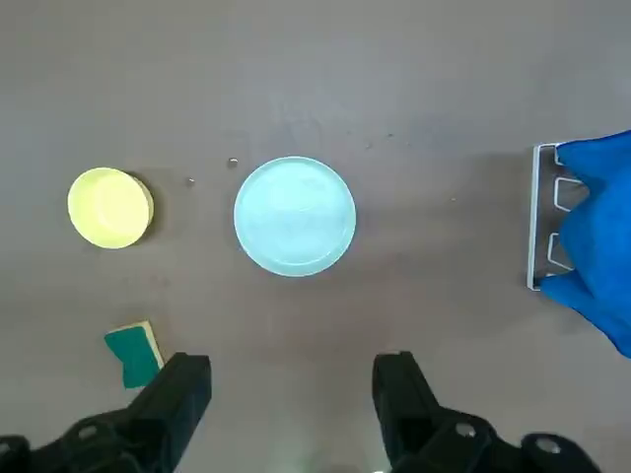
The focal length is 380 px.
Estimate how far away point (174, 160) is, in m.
0.58
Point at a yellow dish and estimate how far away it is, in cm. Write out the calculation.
Position in the image: (110, 204)
Endpoints: (92, 242), (126, 173)
Size in the image = √((126 - 92)² + (242 - 173)²) = 77 px
Physical size ≈ 11.5 cm
Depth = focal length × physical size / size in the image = 380 × 11.5 / 77 = 56.8 cm
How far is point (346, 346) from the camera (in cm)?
64.2
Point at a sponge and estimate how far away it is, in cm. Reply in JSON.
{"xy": [132, 344], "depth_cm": 61.9}
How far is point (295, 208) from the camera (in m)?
0.59
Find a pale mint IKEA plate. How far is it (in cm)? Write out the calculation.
Position in the image: (294, 206)
Endpoints: (234, 216), (355, 216)
Size in the image = 355 - 234 = 121 px
Physical size ≈ 18.3 cm
Depth = focal length × physical size / size in the image = 380 × 18.3 / 121 = 57.5 cm
